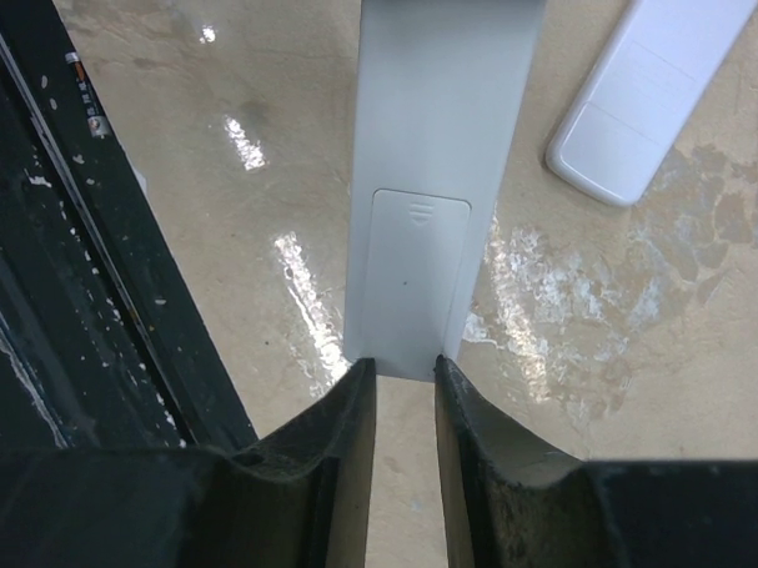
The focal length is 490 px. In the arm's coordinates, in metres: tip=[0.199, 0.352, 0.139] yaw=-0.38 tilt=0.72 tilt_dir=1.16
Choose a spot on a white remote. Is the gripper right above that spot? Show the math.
White remote: pixel (664, 53)
Spot straight below the gripper: (404, 366)
Offset right in the image ≈ 0.128 m
Offset up in the image ≈ 0.127 m
Image right, in the arm's axes = (cos(yaw), sin(yaw)) = (cos(-0.38), sin(-0.38)) = (0.929, -0.371)
Image up, in the arm's axes = (-sin(yaw), cos(yaw)) = (0.371, 0.929)
Move = offset right × image right + offset up × image up = 0.128 × (0.929, -0.371) + 0.127 × (0.371, 0.929) = (0.166, 0.070) m
Goal = tip + move = (0.199, 0.352) + (0.166, 0.070) = (0.365, 0.422) m
Length of the move = √(0.166² + 0.070²) = 0.180 m
Lined up (within 0.02 m)? 0.180 ≥ 0.02, so no
